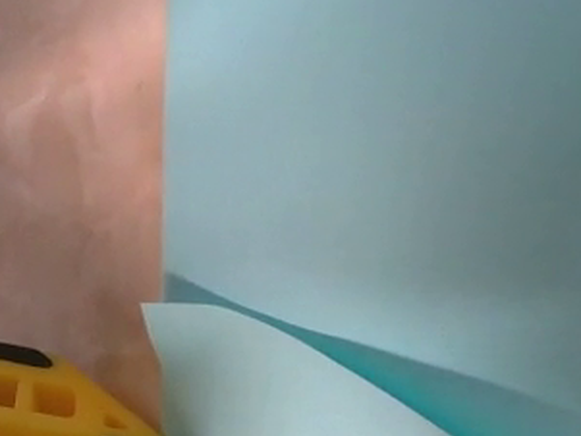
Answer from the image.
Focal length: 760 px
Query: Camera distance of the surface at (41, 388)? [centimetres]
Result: I'd say 16.3 cm.
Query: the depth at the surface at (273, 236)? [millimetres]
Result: It's 137 mm away.
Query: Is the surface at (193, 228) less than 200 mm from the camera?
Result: Yes.
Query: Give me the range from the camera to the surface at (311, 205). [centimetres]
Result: Its depth is about 13.1 cm.
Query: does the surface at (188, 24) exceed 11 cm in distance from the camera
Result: Yes.
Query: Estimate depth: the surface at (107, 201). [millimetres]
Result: Its depth is about 167 mm.
